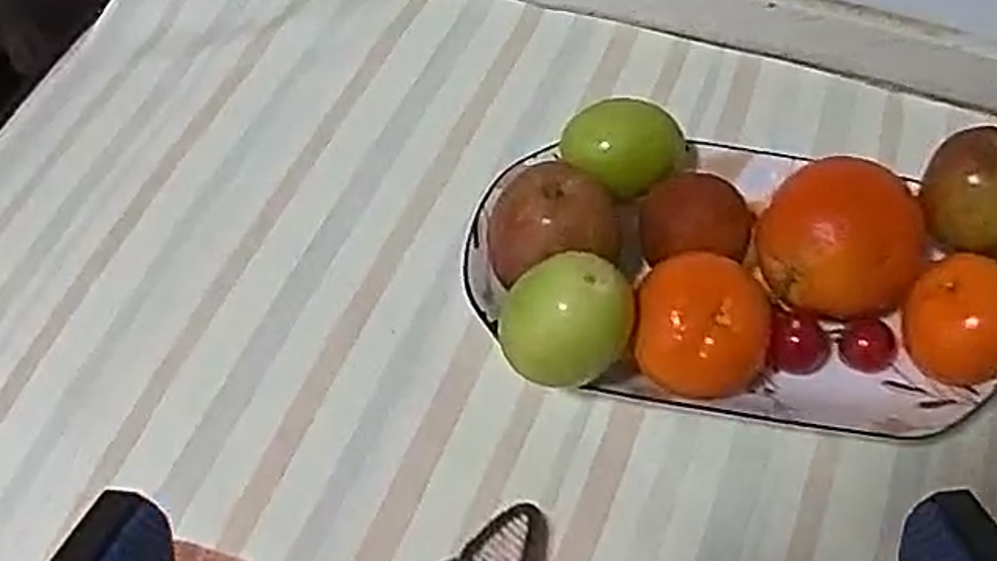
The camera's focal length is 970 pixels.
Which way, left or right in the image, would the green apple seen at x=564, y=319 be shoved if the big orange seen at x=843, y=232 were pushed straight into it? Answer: left
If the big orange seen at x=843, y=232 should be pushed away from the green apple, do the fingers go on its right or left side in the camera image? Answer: left
